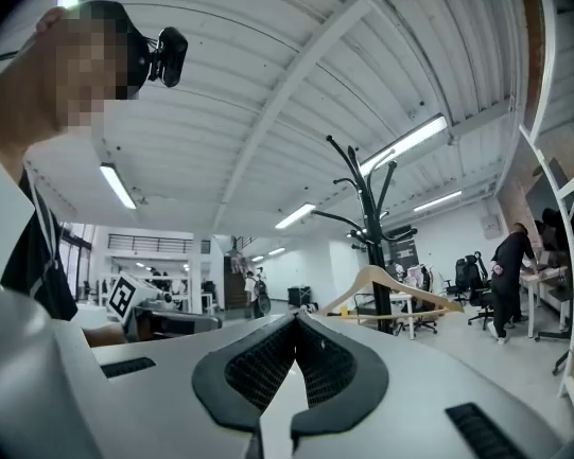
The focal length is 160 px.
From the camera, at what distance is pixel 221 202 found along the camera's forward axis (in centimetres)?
291.9

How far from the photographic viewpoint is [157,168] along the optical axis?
2.00m

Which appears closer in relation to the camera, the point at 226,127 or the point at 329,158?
the point at 226,127

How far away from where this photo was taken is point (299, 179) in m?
2.72

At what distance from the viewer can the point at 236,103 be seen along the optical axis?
4.410 feet

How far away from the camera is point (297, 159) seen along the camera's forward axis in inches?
87.45

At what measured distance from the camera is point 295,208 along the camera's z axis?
149.39 inches

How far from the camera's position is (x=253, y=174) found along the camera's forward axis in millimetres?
2485

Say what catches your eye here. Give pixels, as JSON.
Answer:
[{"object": "hanger", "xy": [372, 276]}]

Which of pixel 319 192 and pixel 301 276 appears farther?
pixel 301 276

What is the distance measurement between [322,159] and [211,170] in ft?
5.48

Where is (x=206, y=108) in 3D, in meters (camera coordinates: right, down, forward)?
(-0.829, -1.238, 1.342)

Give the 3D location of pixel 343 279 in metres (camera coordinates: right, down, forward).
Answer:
(1.685, 1.495, 4.518)

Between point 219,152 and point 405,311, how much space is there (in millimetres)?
4116

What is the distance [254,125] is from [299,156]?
79.2 centimetres

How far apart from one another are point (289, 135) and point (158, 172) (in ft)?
6.78

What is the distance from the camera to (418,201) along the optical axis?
3370 mm

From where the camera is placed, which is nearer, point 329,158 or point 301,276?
point 329,158
